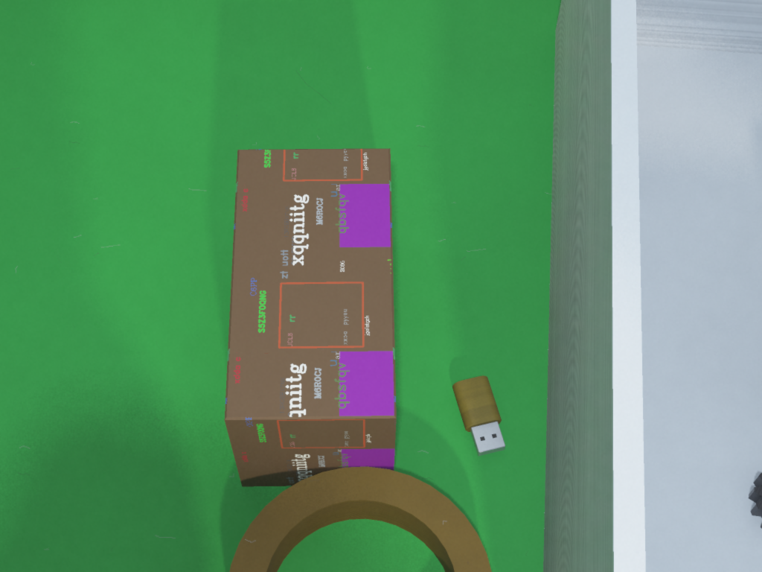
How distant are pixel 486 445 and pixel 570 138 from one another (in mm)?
137

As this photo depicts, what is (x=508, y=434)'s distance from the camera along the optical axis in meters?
0.546

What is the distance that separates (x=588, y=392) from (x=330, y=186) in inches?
6.01

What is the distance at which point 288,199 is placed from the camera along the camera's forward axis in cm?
51.5

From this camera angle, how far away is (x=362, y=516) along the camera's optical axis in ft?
1.721

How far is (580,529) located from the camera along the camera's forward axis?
16.38 inches

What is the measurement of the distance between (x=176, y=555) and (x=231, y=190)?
7.10 inches

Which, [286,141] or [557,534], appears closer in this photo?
[557,534]

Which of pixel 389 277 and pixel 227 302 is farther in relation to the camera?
pixel 227 302

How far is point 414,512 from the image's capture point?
1.653ft

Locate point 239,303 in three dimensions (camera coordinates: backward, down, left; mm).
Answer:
(-492, 7, 55)

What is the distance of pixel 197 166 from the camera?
61.2 cm

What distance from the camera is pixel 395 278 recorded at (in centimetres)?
58.3

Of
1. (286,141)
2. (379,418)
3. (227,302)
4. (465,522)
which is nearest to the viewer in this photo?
(379,418)

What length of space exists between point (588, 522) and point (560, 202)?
19.7cm

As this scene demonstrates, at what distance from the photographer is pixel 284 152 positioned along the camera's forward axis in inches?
20.71

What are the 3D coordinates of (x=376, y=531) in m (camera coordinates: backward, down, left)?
(-0.525, 0.103, 0.002)
